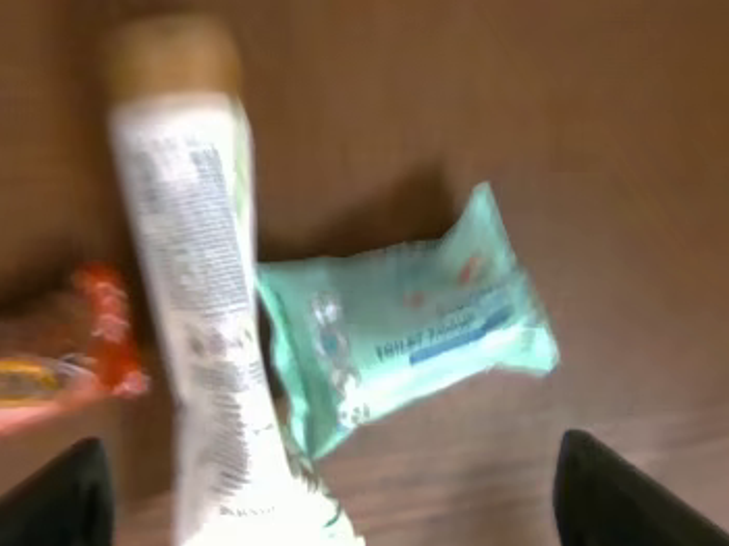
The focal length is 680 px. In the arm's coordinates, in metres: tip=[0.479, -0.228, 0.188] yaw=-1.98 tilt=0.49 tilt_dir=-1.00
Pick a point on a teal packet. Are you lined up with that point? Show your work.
Teal packet: at (408, 316)
Going straight down, the gripper lands at: (210, 303)
Gap right in the picture ≈ 0.084 m
Gap up in the picture ≈ -0.011 m
Picture right, in the arm's axes = (cos(yaw), sin(yaw)) = (cos(-1.98), sin(-1.98)) = (-0.398, -0.917)
Picture up, in the arm's axes = (-sin(yaw), cos(yaw)) = (0.917, -0.398)
Move = gap right · picture right + gap up · picture up = 0.084 · (-0.398, -0.917) + (-0.011) · (0.917, -0.398) = (-0.044, -0.073) m
Goal = tip + move = (0.479, -0.228) + (-0.044, -0.073) = (0.435, -0.301) m
Distance to move = √((-0.044)² + (-0.073)²) = 0.085 m
Lined up (within 0.02 m)? 0.085 ≥ 0.02, so no
